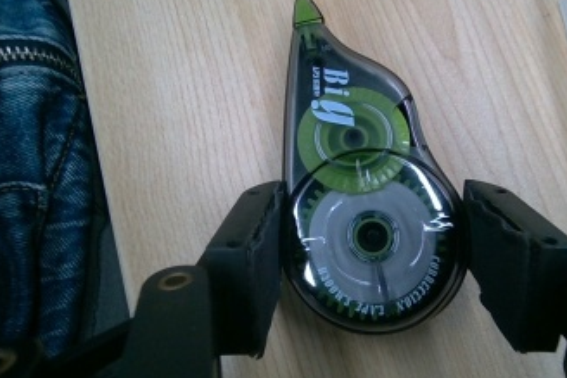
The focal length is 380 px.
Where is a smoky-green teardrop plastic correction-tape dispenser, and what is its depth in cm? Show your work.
Position in the image: (363, 207)
Edges: (286, 162), (434, 162)
Size in pixels = 434 - 286 = 148 px
Physical size: about 3.6 cm
Distance from the camera = focal length * physical size / size in pixels = 380 * 3.6 / 148 = 9.2 cm
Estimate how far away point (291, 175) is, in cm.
9.2
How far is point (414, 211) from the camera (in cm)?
8.5
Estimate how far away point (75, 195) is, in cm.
14.5
